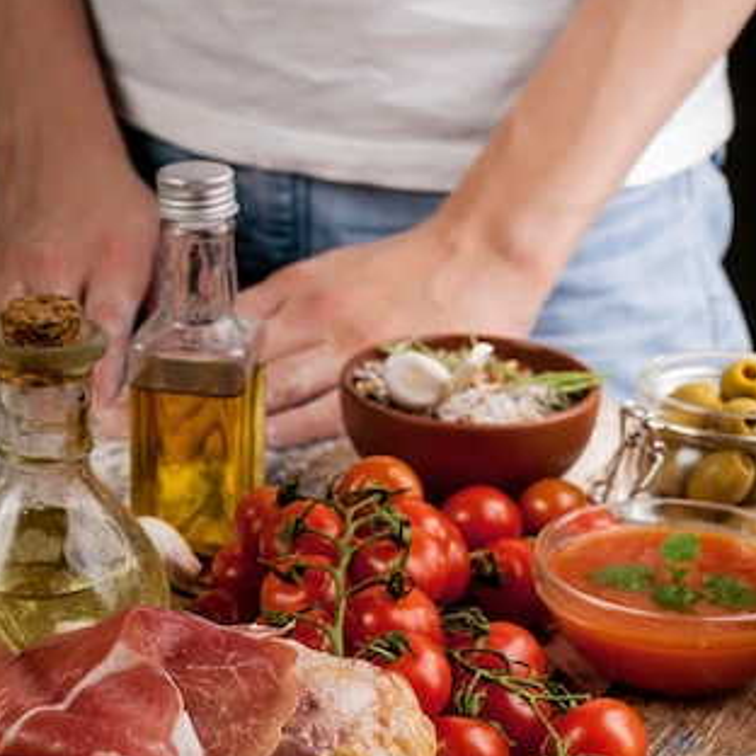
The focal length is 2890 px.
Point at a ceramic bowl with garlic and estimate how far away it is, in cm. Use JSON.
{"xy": [471, 408], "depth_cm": 135.7}
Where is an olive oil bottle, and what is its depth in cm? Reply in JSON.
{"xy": [197, 364], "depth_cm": 127.3}
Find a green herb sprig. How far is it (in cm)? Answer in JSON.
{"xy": [679, 580], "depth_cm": 123.7}
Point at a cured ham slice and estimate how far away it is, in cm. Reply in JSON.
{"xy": [47, 735], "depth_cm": 97.2}
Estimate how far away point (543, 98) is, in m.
1.488
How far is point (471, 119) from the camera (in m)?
1.571
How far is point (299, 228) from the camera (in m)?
1.610
